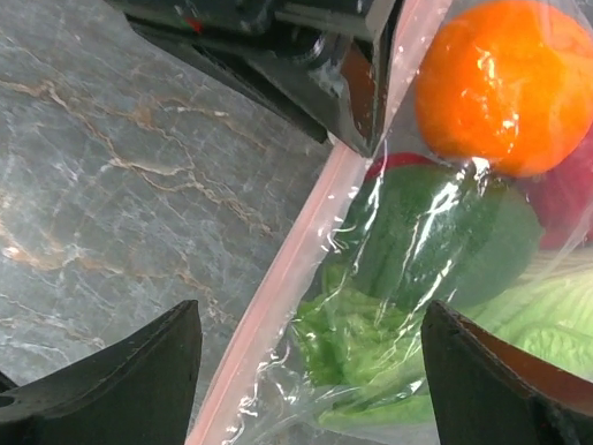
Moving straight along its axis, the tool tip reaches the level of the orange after 8.8 cm.
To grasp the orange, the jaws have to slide right.
